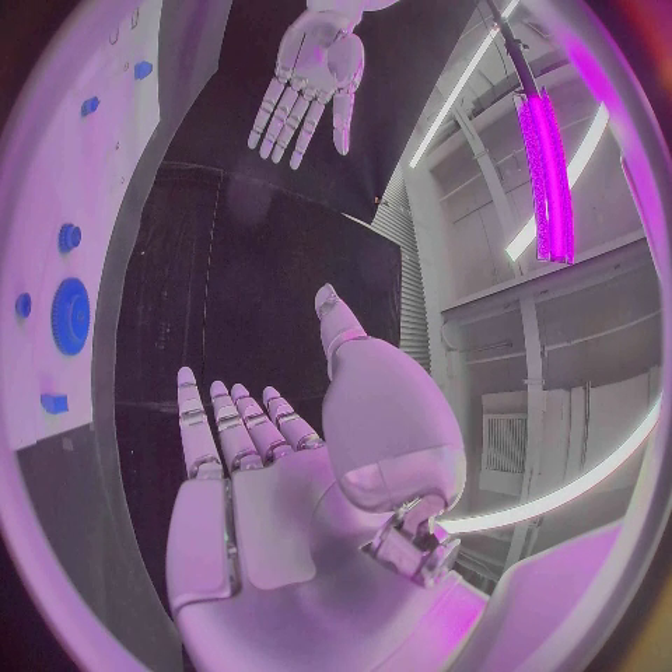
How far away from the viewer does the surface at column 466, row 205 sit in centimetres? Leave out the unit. 192
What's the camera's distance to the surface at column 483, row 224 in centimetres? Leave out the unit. 182
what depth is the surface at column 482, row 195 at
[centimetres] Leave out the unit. 169
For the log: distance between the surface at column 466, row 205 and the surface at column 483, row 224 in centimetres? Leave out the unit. 31
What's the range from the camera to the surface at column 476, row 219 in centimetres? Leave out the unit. 188
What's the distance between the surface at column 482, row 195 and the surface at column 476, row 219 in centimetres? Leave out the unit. 27
